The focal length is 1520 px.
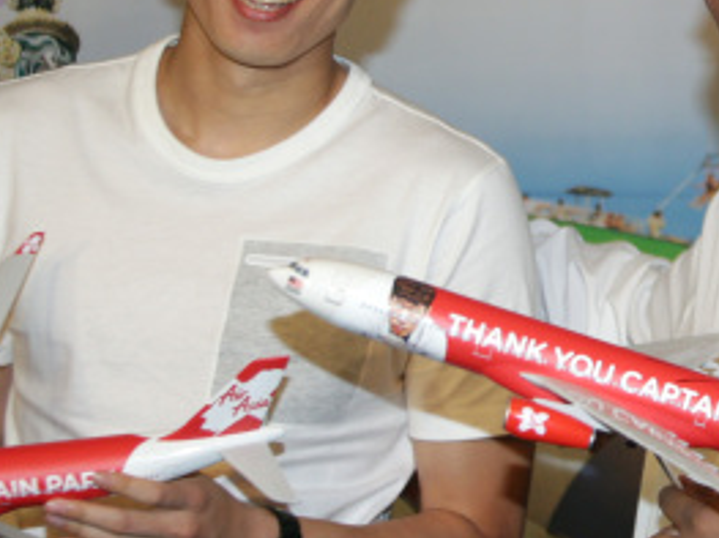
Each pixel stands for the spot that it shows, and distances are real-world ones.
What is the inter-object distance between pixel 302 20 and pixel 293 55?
6 centimetres

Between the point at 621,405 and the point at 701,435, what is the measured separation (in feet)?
0.43

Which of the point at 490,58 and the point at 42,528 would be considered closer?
the point at 42,528

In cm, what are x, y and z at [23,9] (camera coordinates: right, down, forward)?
(-96, -74, 441)

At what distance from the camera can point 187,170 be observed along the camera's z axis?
95.3 inches

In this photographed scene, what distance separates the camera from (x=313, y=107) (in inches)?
97.6

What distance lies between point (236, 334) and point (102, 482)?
1.06 ft

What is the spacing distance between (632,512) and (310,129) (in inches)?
83.3

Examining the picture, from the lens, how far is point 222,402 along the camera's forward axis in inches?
89.7

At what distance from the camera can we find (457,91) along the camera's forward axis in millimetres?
4257

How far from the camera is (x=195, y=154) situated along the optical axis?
2.44m

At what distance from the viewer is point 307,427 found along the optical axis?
2400mm

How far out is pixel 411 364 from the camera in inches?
98.5

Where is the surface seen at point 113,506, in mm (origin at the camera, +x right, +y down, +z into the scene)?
(-337, 327, 2125)

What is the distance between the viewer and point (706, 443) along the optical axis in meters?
2.29

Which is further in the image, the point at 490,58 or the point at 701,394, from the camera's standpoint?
the point at 490,58

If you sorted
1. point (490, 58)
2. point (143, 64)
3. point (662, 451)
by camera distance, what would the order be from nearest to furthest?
point (662, 451)
point (143, 64)
point (490, 58)

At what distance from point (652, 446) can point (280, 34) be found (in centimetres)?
86

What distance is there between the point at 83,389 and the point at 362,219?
507 mm

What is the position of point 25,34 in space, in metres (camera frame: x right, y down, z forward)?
(-0.94, -0.67, 4.39)

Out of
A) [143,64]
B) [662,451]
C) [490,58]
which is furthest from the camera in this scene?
[490,58]

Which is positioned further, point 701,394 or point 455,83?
point 455,83

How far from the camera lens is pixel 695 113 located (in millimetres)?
4154
